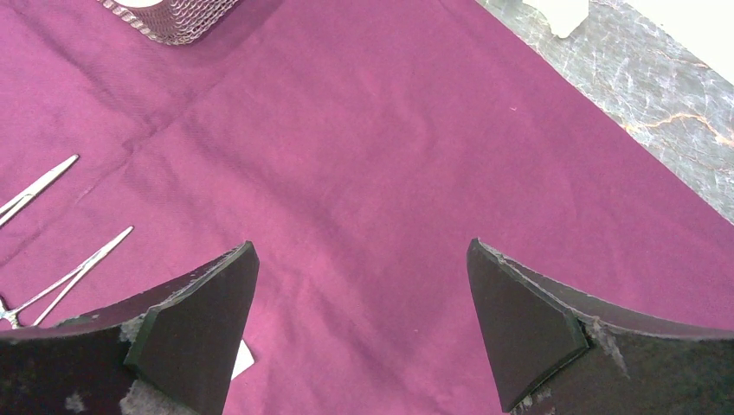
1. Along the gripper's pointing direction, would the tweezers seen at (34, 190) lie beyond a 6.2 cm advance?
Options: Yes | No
Yes
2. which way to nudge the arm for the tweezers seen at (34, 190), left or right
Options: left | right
left
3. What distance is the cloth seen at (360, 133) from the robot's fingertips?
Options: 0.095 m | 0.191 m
0.191 m
